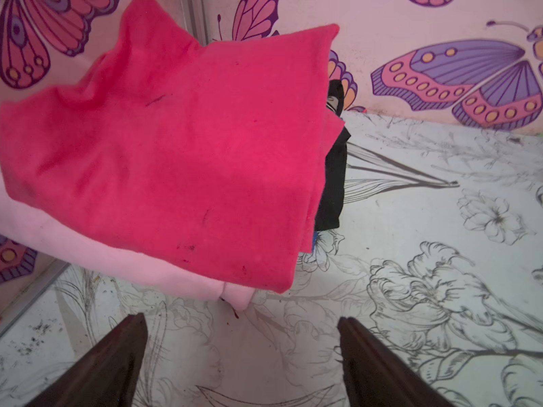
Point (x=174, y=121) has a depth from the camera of 17.0 centimetres.
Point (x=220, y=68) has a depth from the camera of 19.6 centimetres.
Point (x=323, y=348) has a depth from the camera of 16.5 centimetres.
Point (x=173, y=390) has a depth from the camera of 14.4 centimetres.
